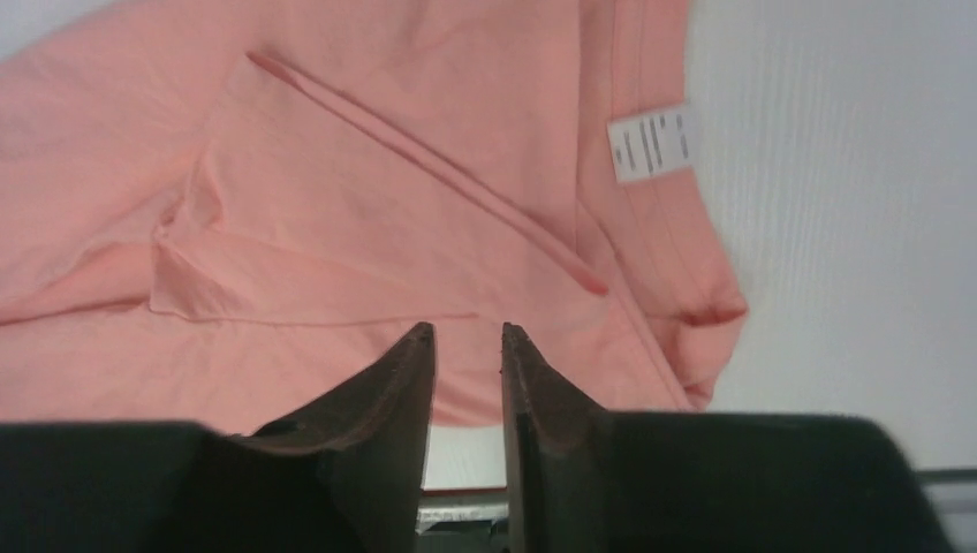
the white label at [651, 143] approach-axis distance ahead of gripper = 0.093 m
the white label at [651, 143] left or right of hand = right
